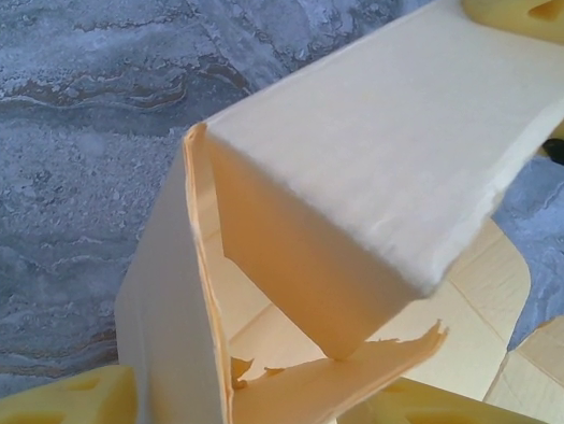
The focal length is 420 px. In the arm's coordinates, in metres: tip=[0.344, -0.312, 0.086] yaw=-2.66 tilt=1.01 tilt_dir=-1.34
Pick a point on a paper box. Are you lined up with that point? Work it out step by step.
Paper box: pixel (353, 154)
Where the gripper would land if lowered vertically: (235, 388)
Offset right in the picture: about -0.004 m
Offset up in the picture: about 0.023 m
Picture right, in the arm's axes = (cos(yaw), sin(yaw)) = (cos(-2.66), sin(-2.66)) = (-0.886, -0.463)
Picture up, in the arm's axes = (-sin(yaw), cos(yaw)) = (0.463, -0.886)
Move = offset right * picture right + offset up * picture up = -0.004 * (-0.886, -0.463) + 0.023 * (0.463, -0.886) = (0.014, -0.019) m
Goal = tip + move = (0.344, -0.312) + (0.014, -0.019) = (0.358, -0.331) m
Distance to move = sqrt(0.014^2 + (-0.019)^2) = 0.024 m
Lined up (within 0.02 m)? 0.024 >= 0.02, so no
